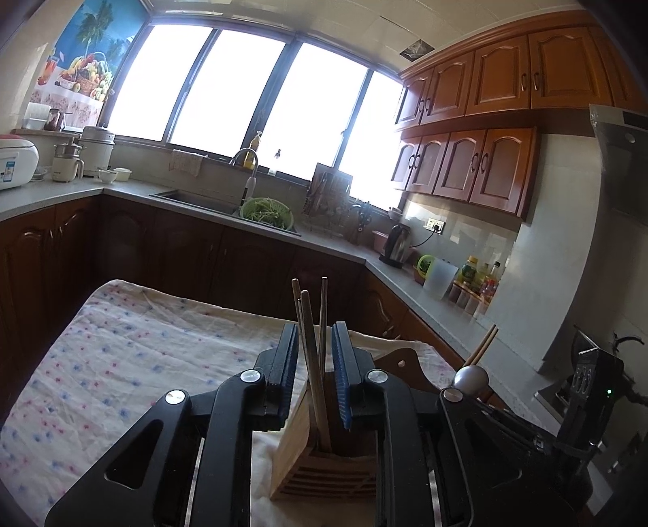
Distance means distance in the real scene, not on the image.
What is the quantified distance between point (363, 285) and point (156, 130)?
72.90 inches

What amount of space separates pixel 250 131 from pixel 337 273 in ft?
3.978

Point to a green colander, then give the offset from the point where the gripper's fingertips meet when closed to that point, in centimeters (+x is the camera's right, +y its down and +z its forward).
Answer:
[267, 211], offset (-25.2, -34.4, 125.2)

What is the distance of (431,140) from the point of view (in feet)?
4.357

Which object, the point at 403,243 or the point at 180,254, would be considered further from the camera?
the point at 403,243

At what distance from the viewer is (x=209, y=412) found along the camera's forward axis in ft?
0.204

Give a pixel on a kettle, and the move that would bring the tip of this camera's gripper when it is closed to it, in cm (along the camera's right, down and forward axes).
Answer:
(397, 243), offset (48.2, -16.4, 121.6)

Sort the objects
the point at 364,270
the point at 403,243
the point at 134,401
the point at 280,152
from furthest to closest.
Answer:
1. the point at 280,152
2. the point at 403,243
3. the point at 364,270
4. the point at 134,401

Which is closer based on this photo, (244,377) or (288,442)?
(244,377)

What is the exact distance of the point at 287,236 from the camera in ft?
3.823

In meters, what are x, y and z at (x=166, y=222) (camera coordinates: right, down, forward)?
(-0.682, -0.203, 1.025)

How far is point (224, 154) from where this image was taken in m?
1.633

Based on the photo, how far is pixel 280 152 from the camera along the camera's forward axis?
159.5 cm

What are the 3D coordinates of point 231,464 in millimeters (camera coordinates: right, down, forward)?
(-18, 46, 42)

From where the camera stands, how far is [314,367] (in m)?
0.121

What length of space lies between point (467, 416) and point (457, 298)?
45.71 inches

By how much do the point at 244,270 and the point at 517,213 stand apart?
4.055 ft

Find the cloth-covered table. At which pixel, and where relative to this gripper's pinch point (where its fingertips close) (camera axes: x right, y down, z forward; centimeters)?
(121,357), offset (-26.6, 9.3, 12.7)

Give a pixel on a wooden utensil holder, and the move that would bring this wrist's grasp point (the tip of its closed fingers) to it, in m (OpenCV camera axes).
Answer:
[324,465], offset (0.010, 0.114, 0.012)

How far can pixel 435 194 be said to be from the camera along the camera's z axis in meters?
1.232

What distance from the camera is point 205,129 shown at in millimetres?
1544
